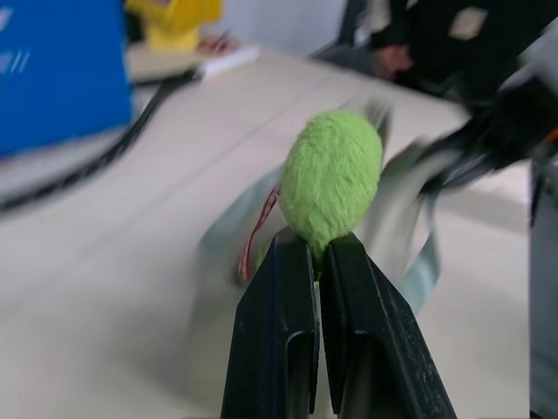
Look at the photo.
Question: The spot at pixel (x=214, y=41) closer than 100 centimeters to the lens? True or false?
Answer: True

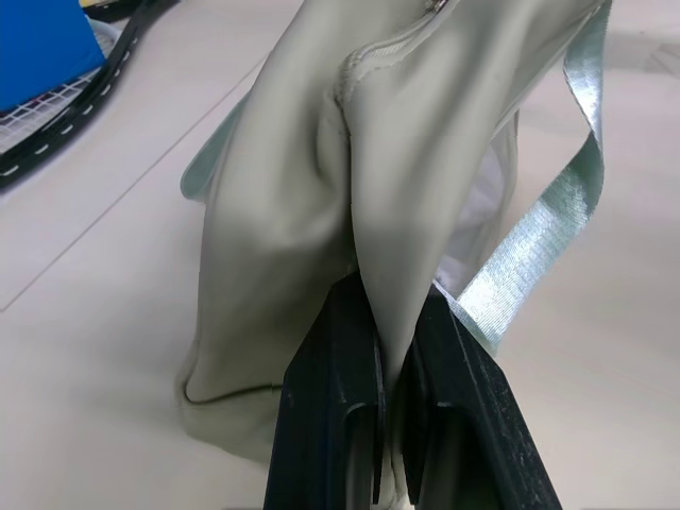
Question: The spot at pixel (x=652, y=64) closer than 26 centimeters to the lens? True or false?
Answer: False

